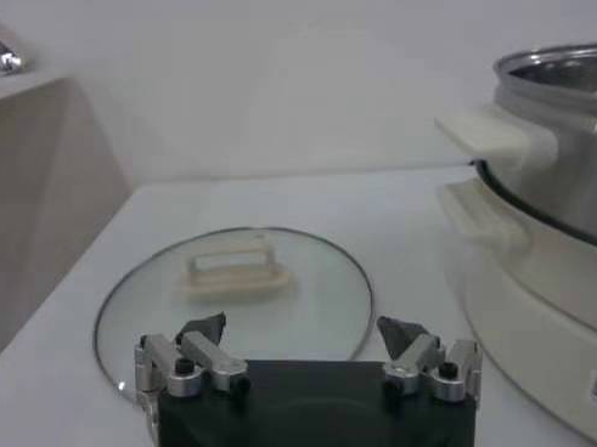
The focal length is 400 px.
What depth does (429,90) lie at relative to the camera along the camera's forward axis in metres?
0.63

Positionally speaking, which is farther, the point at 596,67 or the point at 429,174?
the point at 429,174

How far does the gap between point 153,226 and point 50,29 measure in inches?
13.13

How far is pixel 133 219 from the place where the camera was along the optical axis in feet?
1.91

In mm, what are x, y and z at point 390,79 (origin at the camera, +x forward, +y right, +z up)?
(619, 142, 222)

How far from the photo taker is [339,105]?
638 mm

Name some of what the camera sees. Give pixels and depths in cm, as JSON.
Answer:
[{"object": "cover", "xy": [234, 298], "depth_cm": 41.8}]

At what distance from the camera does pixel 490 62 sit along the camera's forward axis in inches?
23.82

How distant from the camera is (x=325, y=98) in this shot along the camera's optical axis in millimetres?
633

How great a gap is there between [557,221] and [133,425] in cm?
32.3

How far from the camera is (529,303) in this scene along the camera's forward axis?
0.893 feet

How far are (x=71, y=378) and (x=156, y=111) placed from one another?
17.19 inches

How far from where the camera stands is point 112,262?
489 mm

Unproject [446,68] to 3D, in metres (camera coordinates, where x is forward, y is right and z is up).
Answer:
(0.610, 0.225, 0.235)

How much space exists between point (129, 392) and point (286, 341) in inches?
5.42

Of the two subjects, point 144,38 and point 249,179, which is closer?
point 144,38

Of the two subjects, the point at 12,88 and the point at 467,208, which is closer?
the point at 467,208

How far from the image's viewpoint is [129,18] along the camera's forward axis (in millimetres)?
575
